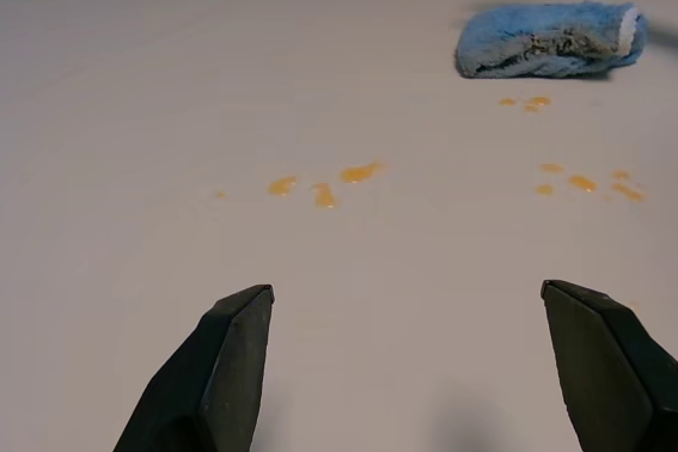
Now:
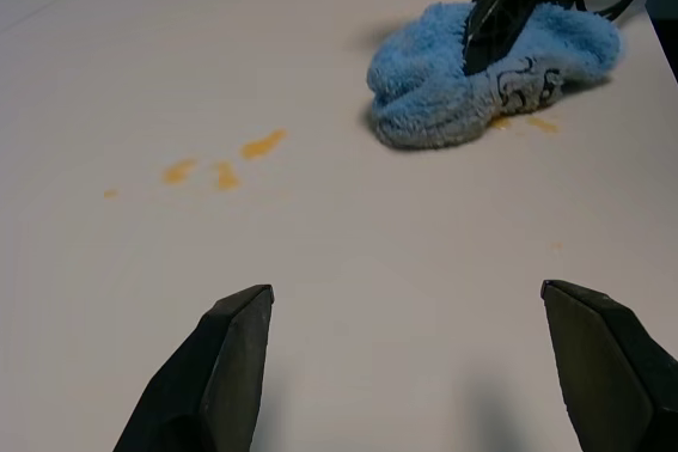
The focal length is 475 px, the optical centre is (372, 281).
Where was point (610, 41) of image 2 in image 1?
moved
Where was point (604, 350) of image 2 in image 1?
on the gripper
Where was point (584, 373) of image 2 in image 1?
on the gripper
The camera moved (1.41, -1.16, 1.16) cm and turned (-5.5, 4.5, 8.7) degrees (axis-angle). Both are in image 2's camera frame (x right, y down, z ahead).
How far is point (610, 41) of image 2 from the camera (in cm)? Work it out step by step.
Same point in image 1: it moved, so can't triangulate
Estimated depth ≈ 29.3 cm
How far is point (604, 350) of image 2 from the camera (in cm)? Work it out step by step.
Same point in image 1: it moves with the camera, so can't triangulate
Estimated depth ≈ 9.5 cm
